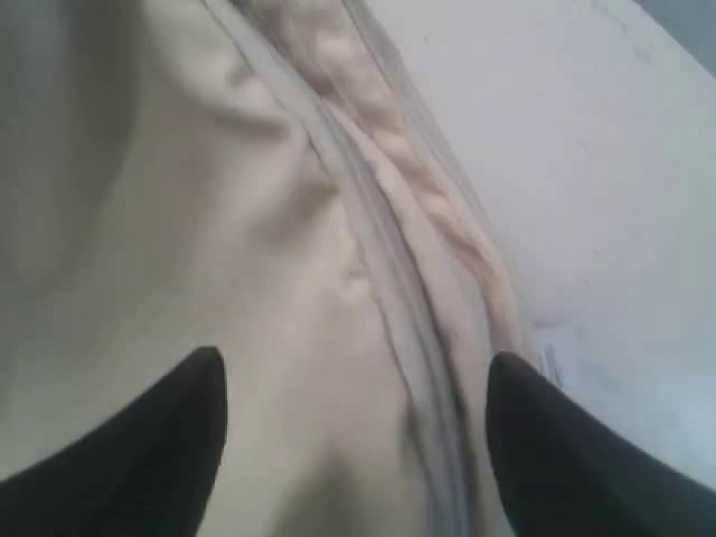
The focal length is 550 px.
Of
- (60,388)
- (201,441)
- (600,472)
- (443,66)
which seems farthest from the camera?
(443,66)

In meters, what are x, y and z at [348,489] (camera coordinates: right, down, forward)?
(-0.004, 0.119, 0.270)

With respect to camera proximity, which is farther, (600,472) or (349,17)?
(349,17)

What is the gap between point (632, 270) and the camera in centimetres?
37.5

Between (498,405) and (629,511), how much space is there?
0.05 meters

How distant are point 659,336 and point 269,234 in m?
0.27

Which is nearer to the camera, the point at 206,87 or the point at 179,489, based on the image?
the point at 179,489

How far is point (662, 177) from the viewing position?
399mm

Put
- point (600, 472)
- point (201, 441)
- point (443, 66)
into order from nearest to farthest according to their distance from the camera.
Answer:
point (600, 472)
point (201, 441)
point (443, 66)

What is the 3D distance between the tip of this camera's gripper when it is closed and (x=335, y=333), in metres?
0.17

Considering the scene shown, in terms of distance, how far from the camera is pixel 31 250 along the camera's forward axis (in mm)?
268

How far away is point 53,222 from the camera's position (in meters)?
0.28

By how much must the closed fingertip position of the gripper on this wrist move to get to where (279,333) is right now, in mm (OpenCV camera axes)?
(-40, 15, 168)

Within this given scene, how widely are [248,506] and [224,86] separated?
0.707 feet

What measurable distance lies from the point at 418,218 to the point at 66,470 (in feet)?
0.82

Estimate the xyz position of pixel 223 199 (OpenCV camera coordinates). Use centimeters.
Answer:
(-7.2, -2.4, 29.7)

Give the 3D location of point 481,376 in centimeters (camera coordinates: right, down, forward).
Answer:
(6.5, 6.8, 28.5)

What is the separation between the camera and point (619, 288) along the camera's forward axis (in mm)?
368

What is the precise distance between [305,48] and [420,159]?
0.09m

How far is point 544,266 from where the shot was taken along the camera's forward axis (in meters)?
0.35

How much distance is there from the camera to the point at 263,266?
0.29 meters

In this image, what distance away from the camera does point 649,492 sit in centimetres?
7.0

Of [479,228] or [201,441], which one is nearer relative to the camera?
[201,441]

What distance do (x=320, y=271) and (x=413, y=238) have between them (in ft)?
0.18

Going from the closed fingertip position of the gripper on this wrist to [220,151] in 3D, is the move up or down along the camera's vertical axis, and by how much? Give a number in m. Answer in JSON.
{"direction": "up", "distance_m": 0.083}

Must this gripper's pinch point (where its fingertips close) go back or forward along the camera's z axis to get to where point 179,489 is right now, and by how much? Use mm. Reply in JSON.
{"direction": "back", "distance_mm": 28}

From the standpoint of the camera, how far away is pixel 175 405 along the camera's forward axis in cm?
9.1
